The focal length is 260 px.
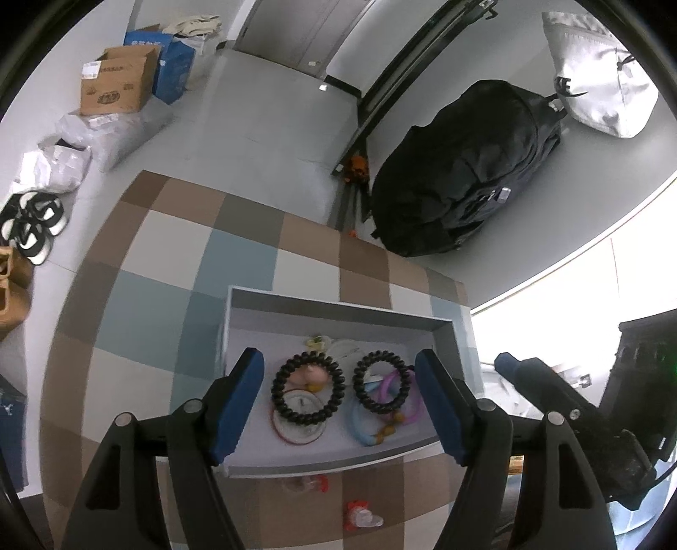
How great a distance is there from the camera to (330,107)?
1.480 metres

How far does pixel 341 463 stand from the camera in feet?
0.399

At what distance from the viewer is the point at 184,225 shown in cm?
18.9

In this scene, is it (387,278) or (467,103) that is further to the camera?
(467,103)

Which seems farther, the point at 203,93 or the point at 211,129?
the point at 203,93

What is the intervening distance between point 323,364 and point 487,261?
0.415m

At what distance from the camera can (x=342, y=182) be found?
103.8 cm

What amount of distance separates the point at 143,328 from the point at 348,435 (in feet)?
0.557

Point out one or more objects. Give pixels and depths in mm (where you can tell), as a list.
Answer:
- black backpack (465, 169): 360 mm
- grey open box (338, 306): 161 mm
- red-rimmed ring (298, 427)

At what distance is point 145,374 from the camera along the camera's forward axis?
12.9 cm

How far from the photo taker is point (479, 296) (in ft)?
1.454

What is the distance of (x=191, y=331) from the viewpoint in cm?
15.9

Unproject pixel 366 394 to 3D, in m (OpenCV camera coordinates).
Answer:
(0.021, 0.080, 0.183)

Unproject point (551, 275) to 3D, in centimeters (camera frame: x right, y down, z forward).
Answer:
(36.6, -2.2, 33.4)

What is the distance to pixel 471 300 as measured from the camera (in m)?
0.457

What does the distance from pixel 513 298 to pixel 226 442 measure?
49.6 centimetres

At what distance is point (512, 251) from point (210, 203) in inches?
18.44

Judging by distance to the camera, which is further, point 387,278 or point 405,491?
point 387,278
